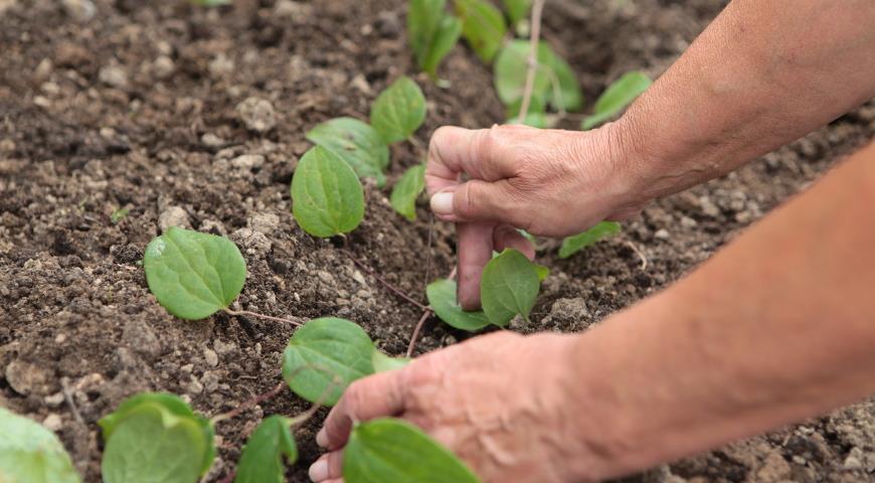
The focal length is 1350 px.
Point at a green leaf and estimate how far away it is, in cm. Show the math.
Position in the image: (168, 407)
Edges: (117, 408), (214, 433)
Apparent size = sqrt((214 - 117)^2 + (433 - 408)^2) = 100 px
Real size: about 4.8 cm
Depth = focal length * real size / apparent size = 1350 * 4.8 / 100 = 64.8 cm
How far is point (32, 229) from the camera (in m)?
0.778
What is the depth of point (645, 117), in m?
0.740
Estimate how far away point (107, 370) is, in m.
0.680
